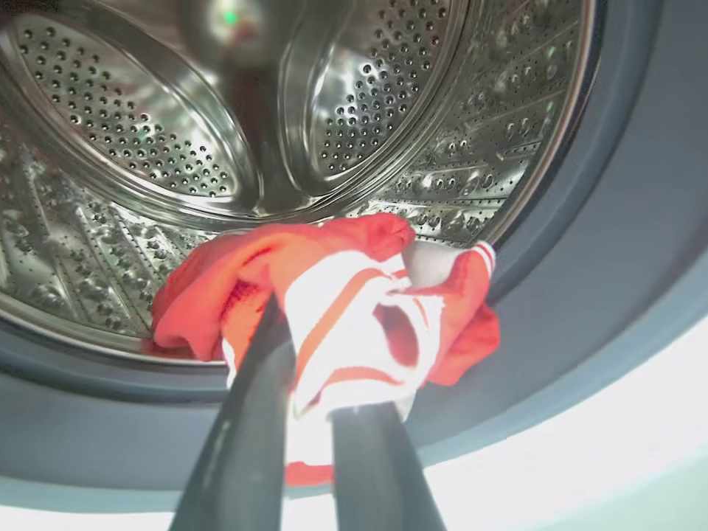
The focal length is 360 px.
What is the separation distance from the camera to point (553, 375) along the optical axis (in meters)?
0.168

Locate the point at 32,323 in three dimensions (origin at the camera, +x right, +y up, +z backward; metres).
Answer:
(-0.188, -0.034, -0.191)

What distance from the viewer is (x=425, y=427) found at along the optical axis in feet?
0.682

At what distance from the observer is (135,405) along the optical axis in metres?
0.206

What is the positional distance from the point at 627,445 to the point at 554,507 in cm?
6.1

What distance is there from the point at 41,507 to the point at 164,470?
5.7 cm

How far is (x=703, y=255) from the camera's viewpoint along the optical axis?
0.384 feet

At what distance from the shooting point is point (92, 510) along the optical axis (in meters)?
0.175

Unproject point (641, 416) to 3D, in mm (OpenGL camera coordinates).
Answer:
(141, -74, -189)

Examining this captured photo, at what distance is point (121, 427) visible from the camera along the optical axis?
0.623 feet

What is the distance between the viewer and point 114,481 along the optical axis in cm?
16.9

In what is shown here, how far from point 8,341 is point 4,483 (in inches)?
2.84

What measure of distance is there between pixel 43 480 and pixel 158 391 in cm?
7.6

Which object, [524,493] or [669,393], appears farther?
[524,493]

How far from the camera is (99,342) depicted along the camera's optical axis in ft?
0.719

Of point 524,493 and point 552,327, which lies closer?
point 552,327

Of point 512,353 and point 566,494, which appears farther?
point 566,494
